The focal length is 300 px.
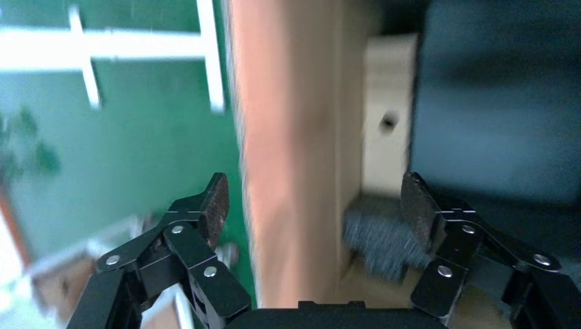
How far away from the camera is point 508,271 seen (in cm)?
9.7

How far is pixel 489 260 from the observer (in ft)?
0.330

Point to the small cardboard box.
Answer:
[388,123]
